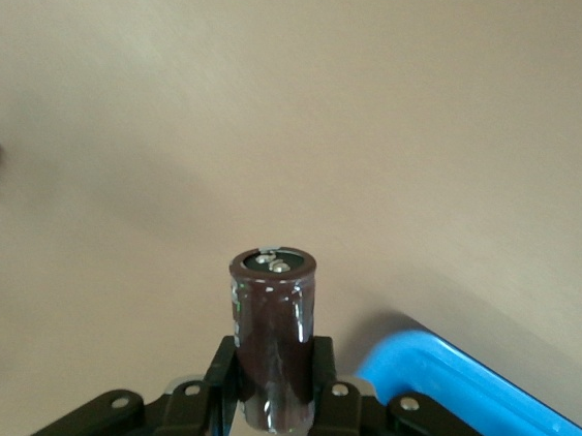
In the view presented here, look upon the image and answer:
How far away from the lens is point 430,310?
1.087 feet

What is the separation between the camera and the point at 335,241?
12.89 inches

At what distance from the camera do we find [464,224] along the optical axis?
32.2 centimetres

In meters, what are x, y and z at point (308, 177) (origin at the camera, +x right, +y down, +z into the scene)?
(0.014, -0.033, 0.322)

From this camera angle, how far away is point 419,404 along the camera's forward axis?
0.350 ft

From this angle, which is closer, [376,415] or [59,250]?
[376,415]

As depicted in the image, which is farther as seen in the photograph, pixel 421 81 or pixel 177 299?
pixel 177 299

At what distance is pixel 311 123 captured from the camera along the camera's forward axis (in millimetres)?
318

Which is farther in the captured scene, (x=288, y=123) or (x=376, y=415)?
(x=288, y=123)

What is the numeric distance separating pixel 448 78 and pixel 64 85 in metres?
0.302

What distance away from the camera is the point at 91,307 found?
0.340 m

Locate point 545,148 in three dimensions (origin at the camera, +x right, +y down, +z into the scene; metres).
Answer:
(0.203, -0.056, 0.313)

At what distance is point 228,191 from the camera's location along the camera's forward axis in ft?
1.069

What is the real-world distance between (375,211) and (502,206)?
104 millimetres

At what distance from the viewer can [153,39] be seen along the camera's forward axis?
0.315m

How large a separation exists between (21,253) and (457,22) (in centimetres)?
39.8

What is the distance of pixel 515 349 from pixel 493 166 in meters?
0.157

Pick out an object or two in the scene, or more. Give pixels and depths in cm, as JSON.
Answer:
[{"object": "capacitor", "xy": [273, 342], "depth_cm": 14.1}]
